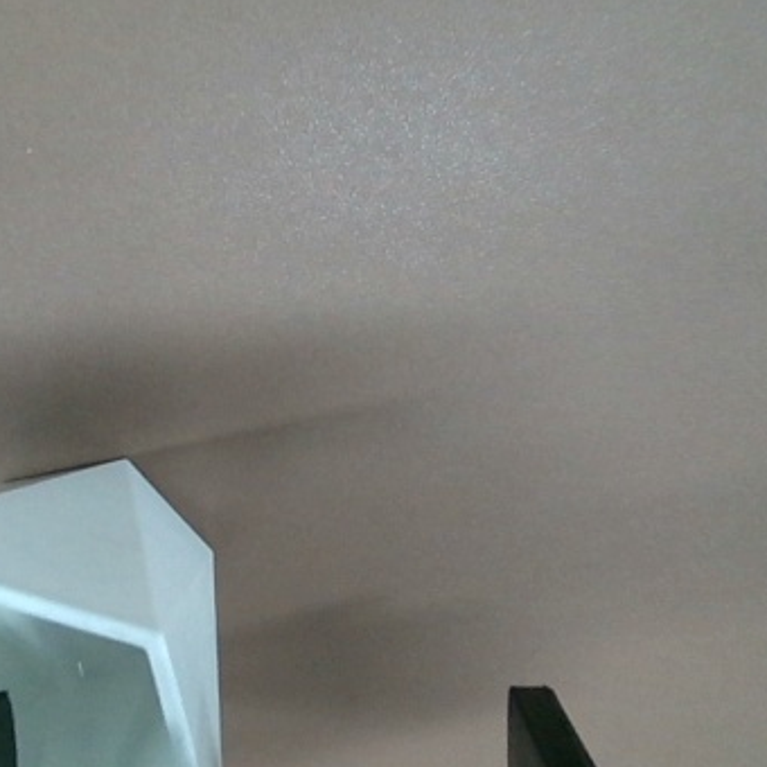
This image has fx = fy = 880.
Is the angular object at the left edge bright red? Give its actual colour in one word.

White

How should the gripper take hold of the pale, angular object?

Gently, by its rim

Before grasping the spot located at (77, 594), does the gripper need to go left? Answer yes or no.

yes

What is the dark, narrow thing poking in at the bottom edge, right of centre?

A gripper finger

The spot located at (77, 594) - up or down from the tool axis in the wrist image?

up

